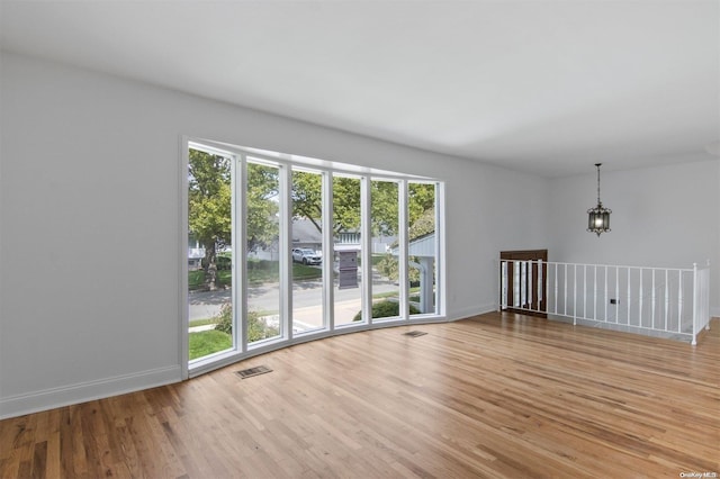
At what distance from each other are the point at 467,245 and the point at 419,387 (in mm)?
3385

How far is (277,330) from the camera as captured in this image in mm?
4305

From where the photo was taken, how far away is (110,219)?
294cm

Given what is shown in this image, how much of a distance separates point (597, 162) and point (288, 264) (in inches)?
218

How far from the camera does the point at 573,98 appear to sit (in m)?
3.38

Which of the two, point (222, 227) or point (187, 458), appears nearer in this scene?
point (187, 458)

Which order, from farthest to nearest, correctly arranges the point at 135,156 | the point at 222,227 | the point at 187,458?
the point at 222,227
the point at 135,156
the point at 187,458

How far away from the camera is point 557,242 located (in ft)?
26.1

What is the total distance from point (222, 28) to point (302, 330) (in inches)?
131

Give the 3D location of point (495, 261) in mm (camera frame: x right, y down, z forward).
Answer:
(2427, 393, 6523)

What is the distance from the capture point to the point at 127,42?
2.44 meters

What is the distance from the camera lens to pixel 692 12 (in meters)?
2.10

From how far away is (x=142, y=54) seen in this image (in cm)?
260

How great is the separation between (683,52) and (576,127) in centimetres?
178

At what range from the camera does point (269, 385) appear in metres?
3.16

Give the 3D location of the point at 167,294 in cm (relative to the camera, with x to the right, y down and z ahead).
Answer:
(-169, 48, 320)

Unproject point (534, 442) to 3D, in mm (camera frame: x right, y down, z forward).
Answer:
(1090, 1266, 2271)

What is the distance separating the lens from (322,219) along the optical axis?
15.6 ft

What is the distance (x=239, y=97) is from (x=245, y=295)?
6.46 ft

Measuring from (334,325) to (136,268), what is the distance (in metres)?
2.52

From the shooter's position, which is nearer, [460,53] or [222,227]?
[460,53]

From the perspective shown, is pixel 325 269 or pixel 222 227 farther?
pixel 325 269

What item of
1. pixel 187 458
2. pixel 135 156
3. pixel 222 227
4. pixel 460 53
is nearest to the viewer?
pixel 187 458
